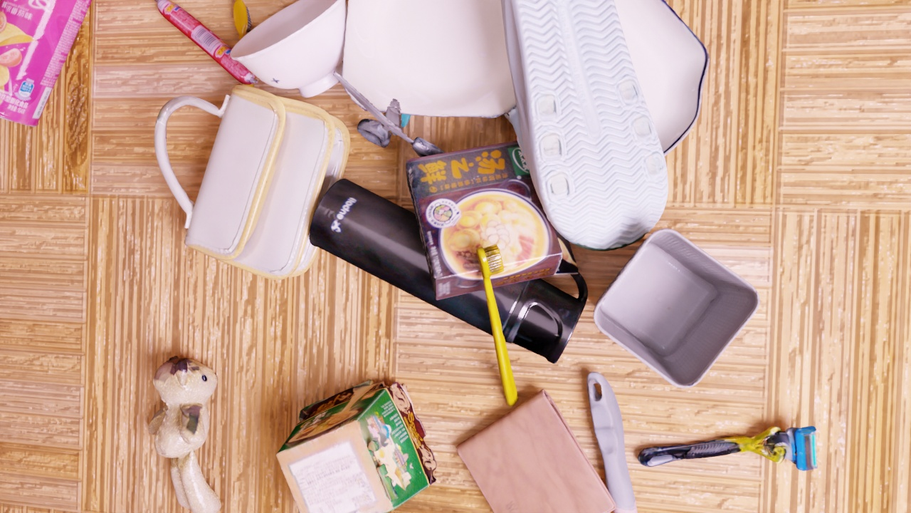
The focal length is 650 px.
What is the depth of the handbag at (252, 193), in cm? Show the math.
Edges: (154, 146), (349, 146)
Actual size across the line of sight ≈ 18.1 cm
Size in pixels = 349 - 154 = 195 px
Distance = focal length · actual size / size in pixels = 650 · 18.1 / 195 = 60.3 cm
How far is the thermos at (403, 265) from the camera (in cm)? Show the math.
Edges: (319, 200), (578, 320)
Actual size across the line of sight ≈ 25.5 cm
Size in pixels = √((578 - 319)² + (320 - 200)²) = 285 px
Distance = focal length · actual size / size in pixels = 650 · 25.5 / 285 = 58.2 cm
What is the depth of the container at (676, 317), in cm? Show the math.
Edges: (623, 268), (728, 345)
Actual size across the line of sight ≈ 10.4 cm
Size in pixels = √((728 - 623)² + (345 - 268)²) = 130 px
Distance = focal length · actual size / size in pixels = 650 · 10.4 / 130 = 52.0 cm
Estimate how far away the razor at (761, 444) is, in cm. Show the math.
Edges: (643, 449), (816, 449)
Actual size across the line of sight ≈ 14.8 cm
Size in pixels = 816 - 643 = 173 px
Distance = focal length · actual size / size in pixels = 650 · 14.8 / 173 = 55.6 cm
